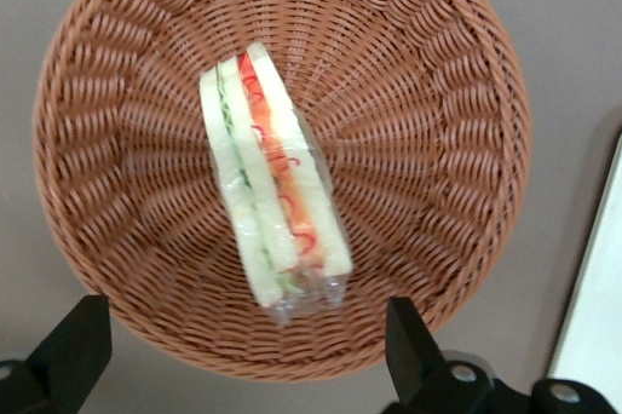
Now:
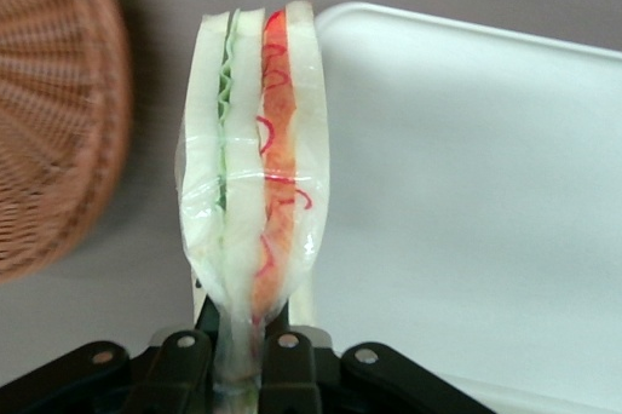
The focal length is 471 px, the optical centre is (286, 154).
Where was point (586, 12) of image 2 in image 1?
out of view
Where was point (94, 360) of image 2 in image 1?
on the gripper
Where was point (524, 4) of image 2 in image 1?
out of view
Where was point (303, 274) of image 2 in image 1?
moved
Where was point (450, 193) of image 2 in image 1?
out of view
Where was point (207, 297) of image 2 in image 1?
on the gripper
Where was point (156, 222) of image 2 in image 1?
hidden
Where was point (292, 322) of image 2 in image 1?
on the gripper
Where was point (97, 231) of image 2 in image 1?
hidden
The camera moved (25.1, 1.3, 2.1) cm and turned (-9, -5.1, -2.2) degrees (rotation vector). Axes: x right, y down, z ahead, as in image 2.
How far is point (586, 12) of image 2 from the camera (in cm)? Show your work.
In image 1: out of view, so can't triangulate
Depth by eye ≈ 25.7 cm
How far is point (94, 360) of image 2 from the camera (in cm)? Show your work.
In image 1: it moves with the camera, so can't triangulate
Depth by eye ≈ 10.6 cm
